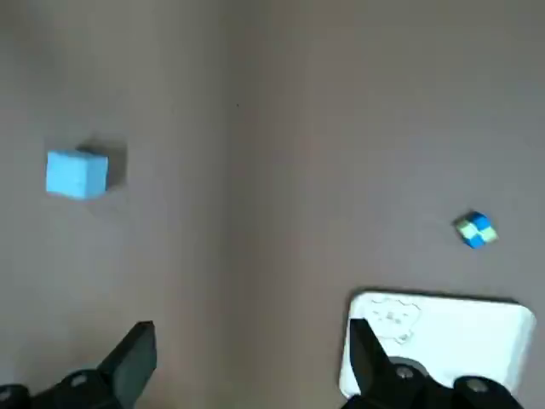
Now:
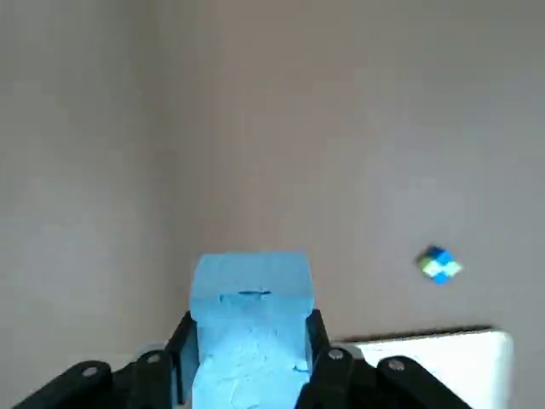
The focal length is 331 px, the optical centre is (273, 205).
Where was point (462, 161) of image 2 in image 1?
[512, 131]
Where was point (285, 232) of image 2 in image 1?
[335, 178]
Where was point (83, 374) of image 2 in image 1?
on the gripper
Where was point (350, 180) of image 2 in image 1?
[402, 136]
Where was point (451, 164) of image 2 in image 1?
[500, 133]
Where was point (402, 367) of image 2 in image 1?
on the gripper
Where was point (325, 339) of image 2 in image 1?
on the gripper
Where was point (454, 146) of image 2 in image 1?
[505, 116]
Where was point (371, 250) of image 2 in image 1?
[413, 206]
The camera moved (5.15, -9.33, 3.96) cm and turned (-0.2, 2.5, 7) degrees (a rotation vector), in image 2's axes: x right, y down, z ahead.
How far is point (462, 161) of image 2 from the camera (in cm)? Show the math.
Same point in image 1: (512, 131)
Lens distortion: small
Corrected for the turn = (512, 131) rotated by (0.2, -2.5, -7) degrees = (481, 105)
Shift in y = 105 - 161 = -56 px
Pixels from centre = 105 - 205 = -100 px
Depth = (focal length * move down - pixels from centre * move ahead) / shift = (331 * (-9.33) - (-100) * 3.96) / (-56) = (-3088.23 - (-396)) / (-56) = -2692.23 / (-56) = 48.1 cm
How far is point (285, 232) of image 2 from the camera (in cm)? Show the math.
Same point in image 1: (335, 178)
Lens distortion: small
Corrected for the turn = (335, 178) rotated by (0.2, -2.5, -7) degrees = (316, 171)
Shift in y = 171 - 232 = -61 px
Pixels from centre = 171 - 205 = -34 px
Depth = (focal length * move down - pixels from centre * move ahead) / shift = (331 * (-9.33) - (-34) * 3.96) / (-61) = (-3088.23 - (-134.64)) / (-61) = -2953.59 / (-61) = 48.4 cm
